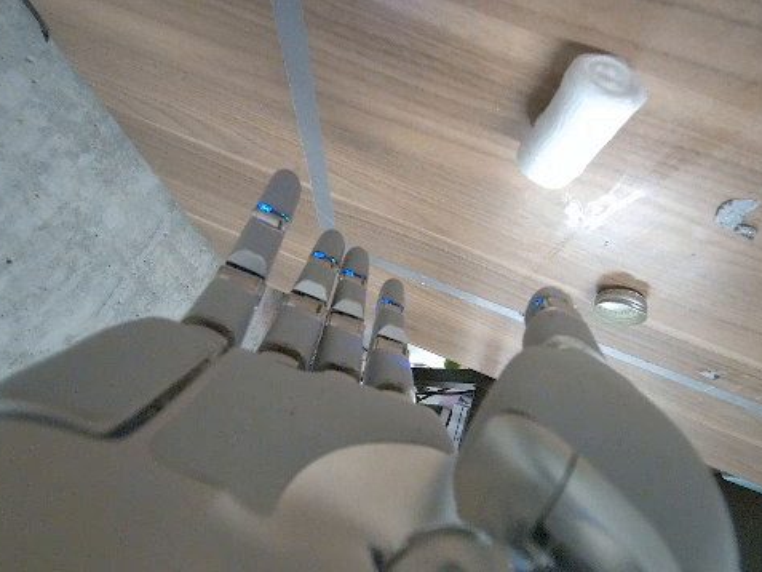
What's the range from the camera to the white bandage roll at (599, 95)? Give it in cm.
About 14.3 centimetres.

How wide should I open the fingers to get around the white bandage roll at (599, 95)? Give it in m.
About 0.030 metres.

